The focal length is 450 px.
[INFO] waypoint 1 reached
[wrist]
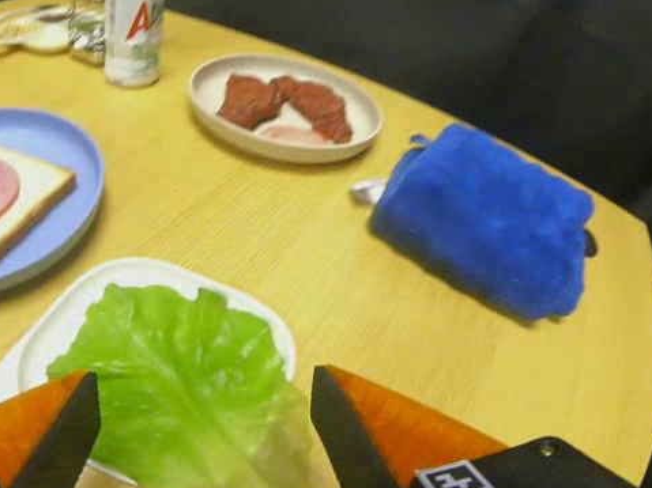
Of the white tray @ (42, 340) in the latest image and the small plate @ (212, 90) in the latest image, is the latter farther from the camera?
Yep.
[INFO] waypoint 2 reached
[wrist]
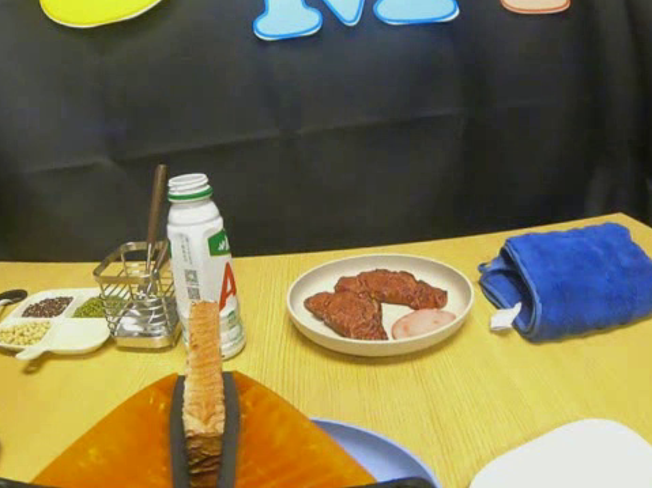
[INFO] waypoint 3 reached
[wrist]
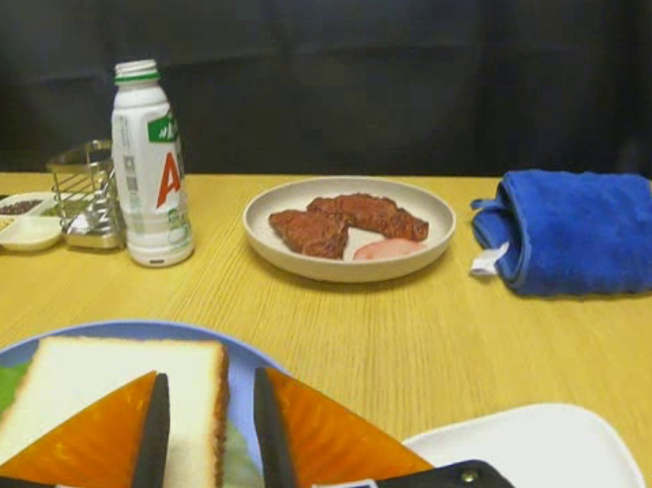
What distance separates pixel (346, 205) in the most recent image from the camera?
Approx. 48.3 centimetres.
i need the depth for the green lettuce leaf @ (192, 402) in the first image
Approx. 18.4 centimetres.
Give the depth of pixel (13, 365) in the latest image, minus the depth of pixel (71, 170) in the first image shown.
-7.3 centimetres.
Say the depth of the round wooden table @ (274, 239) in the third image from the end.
Approx. 33.2 centimetres.
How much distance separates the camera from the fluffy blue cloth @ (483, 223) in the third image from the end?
Approx. 31.8 centimetres.
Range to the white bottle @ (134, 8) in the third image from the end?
Approx. 35.0 centimetres.
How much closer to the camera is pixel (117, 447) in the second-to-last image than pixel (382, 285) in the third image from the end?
24.0 centimetres.
